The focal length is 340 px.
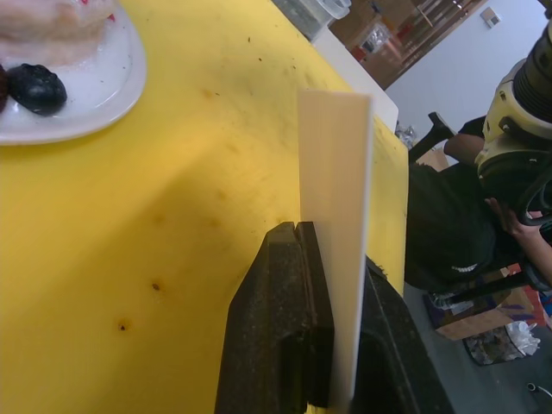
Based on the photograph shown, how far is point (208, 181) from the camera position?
5.57 inches

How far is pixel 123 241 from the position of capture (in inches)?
4.00

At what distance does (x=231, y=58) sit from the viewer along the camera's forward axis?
0.713 feet

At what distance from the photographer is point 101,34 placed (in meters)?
0.12

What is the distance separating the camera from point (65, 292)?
8.4cm

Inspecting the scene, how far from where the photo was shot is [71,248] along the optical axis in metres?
0.09

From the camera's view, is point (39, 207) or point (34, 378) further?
point (39, 207)

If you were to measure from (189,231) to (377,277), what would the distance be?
72 mm

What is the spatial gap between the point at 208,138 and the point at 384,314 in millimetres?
120

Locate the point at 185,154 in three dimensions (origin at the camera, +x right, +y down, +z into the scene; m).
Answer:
(-0.039, -0.022, 0.141)

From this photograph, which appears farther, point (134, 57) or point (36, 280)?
point (134, 57)

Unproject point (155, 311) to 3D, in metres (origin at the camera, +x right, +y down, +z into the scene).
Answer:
(-0.035, 0.030, 0.096)

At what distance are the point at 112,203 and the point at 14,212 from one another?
2.6 cm

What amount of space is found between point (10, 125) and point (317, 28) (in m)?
0.35

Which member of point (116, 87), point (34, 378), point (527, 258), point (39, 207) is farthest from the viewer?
point (527, 258)

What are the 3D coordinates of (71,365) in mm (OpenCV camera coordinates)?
(-47, 36, 76)

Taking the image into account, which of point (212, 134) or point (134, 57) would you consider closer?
point (134, 57)

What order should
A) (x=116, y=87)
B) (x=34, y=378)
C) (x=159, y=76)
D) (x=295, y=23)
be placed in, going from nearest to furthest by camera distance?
(x=34, y=378) < (x=116, y=87) < (x=159, y=76) < (x=295, y=23)

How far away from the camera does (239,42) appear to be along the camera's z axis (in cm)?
23.9

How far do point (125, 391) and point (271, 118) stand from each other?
166 millimetres

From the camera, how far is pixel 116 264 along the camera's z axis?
0.316ft

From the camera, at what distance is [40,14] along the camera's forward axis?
0.294ft

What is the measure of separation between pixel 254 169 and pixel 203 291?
77mm
